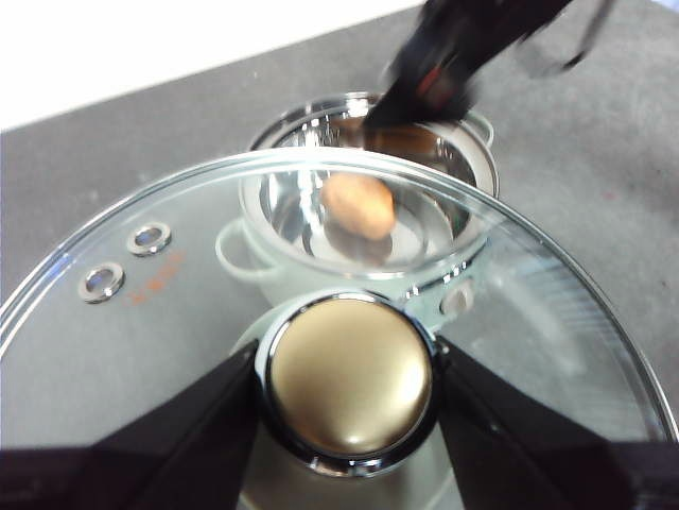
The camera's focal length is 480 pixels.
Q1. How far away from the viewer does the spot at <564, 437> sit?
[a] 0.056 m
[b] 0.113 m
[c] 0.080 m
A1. [c] 0.080 m

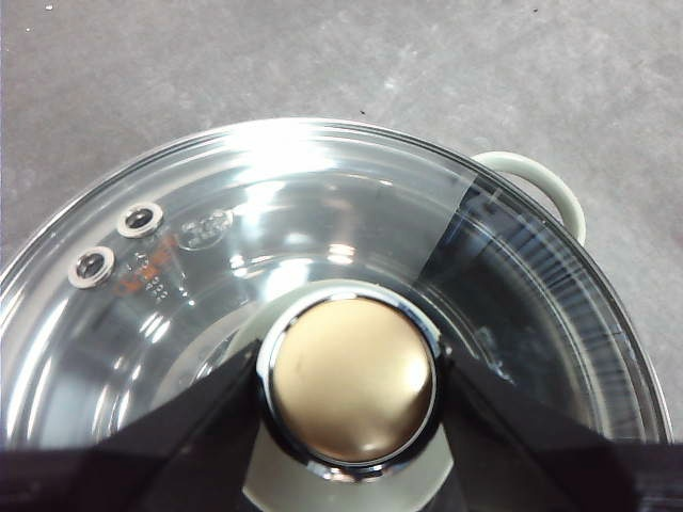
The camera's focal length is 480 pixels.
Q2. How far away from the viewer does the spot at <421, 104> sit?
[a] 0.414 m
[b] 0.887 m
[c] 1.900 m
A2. [a] 0.414 m

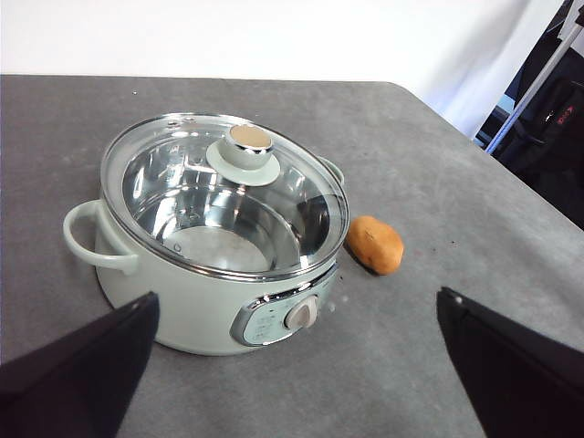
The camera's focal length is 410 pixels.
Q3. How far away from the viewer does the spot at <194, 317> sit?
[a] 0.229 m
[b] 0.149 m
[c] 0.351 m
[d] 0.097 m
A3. [c] 0.351 m

